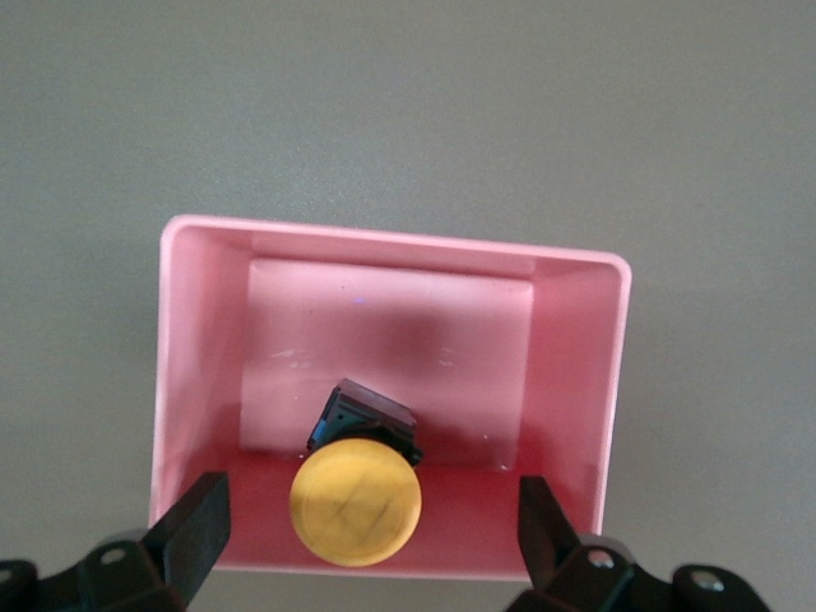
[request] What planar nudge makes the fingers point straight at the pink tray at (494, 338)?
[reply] About 4.9 centimeters to the right and 3.9 centimeters up.
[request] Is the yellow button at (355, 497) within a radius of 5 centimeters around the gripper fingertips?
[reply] yep
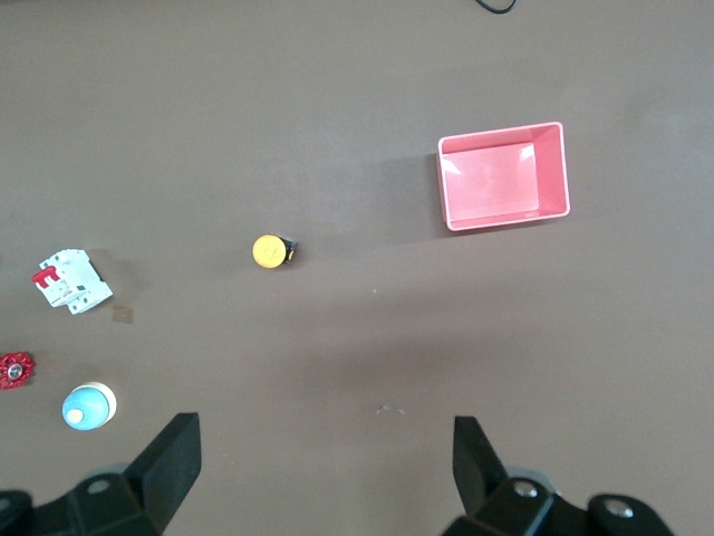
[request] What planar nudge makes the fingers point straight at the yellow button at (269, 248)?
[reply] About 9.0 centimeters to the left and 4.5 centimeters up.
